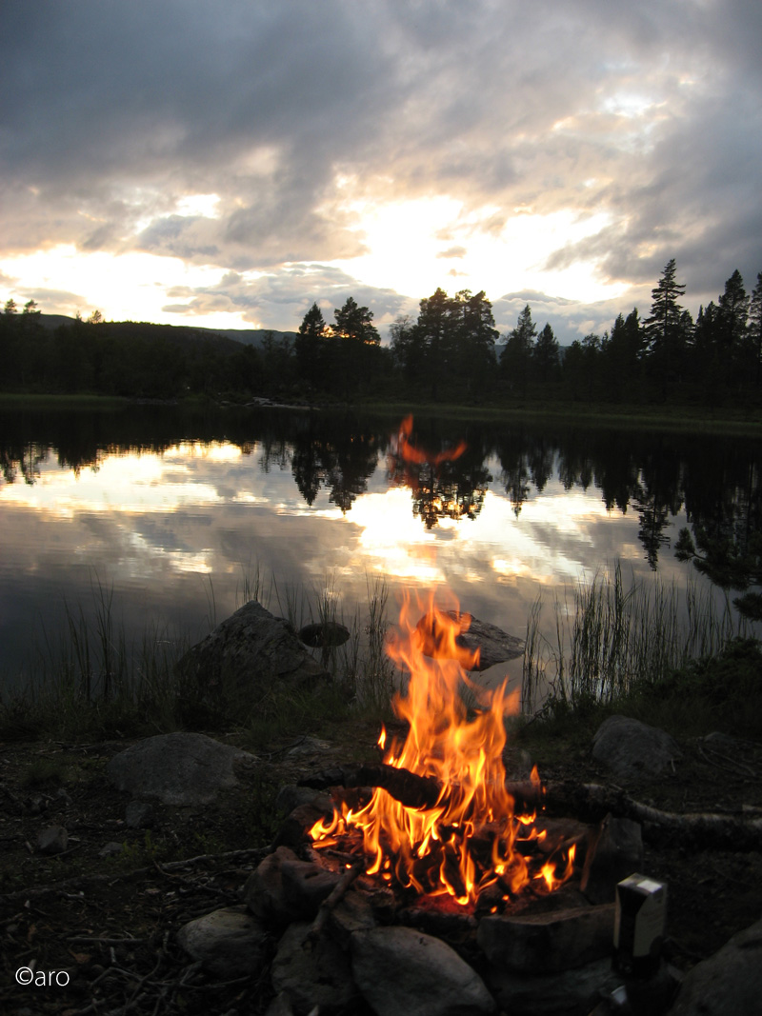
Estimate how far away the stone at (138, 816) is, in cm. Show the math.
Edges: (124, 814), (155, 814)
True size ≈ 22.2 cm
Apparent size = 155 − 124 = 31 px
Focal length ≈ 680 px
Distance from the camera = focal length × true size ÷ apparent size = 680 × 22.2 ÷ 31 = 487.0 cm
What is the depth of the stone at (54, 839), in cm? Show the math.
Edges: (36, 840), (68, 840)
True size ≈ 21.1 cm
Apparent size = 68 − 36 = 32 px
Distance from the camera = focal length × true size ÷ apparent size = 680 × 21.1 ÷ 32 = 448.4 cm
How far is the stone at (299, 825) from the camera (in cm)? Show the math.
Edges: (275, 848), (322, 804)
True size ≈ 41.5 cm
Apparent size = √((322 − 275)² + (848 − 804)²) = 64 px
Distance from the camera = focal length × true size ÷ apparent size = 680 × 41.5 ÷ 64 = 440.9 cm
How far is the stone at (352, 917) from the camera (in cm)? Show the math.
Edges: (328, 927), (369, 902)
True size ≈ 24.5 cm
Apparent size = √((369 − 328)² + (927 − 902)²) = 48 px
Distance from the camera = focal length × true size ÷ apparent size = 680 × 24.5 ÷ 48 = 347.1 cm
